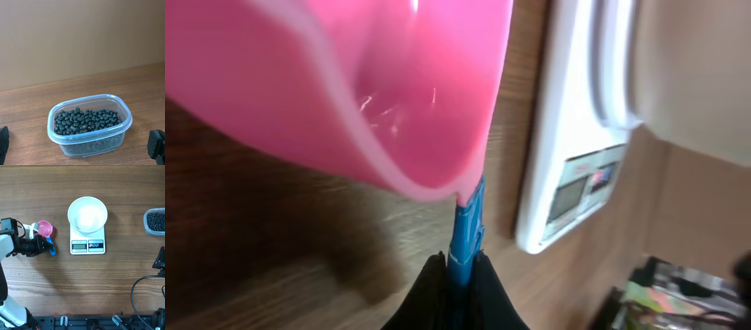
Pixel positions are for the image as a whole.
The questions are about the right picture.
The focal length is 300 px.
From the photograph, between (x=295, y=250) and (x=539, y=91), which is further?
(x=539, y=91)

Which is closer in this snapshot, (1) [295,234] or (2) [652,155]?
(1) [295,234]

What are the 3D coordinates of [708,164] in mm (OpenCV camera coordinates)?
(659, -4, 775)

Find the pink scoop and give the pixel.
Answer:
(348,82)

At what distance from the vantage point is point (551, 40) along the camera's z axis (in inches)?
5.85

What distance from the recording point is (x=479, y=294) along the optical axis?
2.69 inches

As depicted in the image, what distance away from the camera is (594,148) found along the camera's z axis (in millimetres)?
192

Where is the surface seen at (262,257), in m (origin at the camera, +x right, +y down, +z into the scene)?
(-0.051, 0.024, 0.077)

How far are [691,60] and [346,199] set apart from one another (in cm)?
14.5

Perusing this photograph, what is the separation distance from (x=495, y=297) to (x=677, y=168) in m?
0.973

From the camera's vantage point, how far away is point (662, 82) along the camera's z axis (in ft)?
0.447

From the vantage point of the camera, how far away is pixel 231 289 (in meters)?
0.073

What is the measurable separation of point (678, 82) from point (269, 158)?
6.26 inches

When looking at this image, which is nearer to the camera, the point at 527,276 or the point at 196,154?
the point at 196,154

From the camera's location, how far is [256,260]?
76 millimetres

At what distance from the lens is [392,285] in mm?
115

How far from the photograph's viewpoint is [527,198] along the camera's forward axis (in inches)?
6.59

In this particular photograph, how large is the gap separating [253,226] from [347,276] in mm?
36
